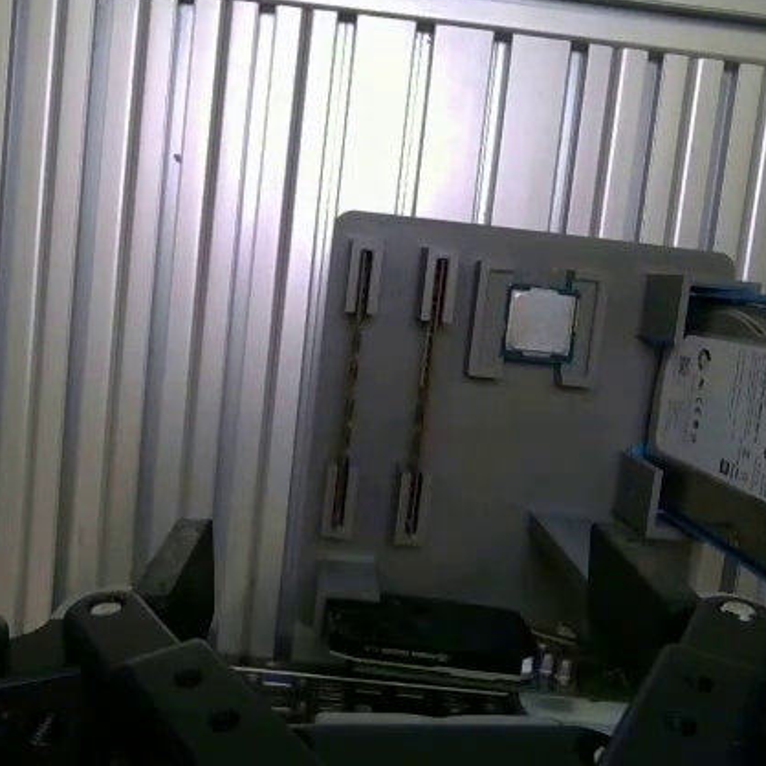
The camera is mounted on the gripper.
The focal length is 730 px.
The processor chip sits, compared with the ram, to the right in the photo.
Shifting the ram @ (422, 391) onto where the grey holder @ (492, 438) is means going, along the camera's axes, 3.6 cm to the right, 2.5 cm down and 0.9 cm forward.
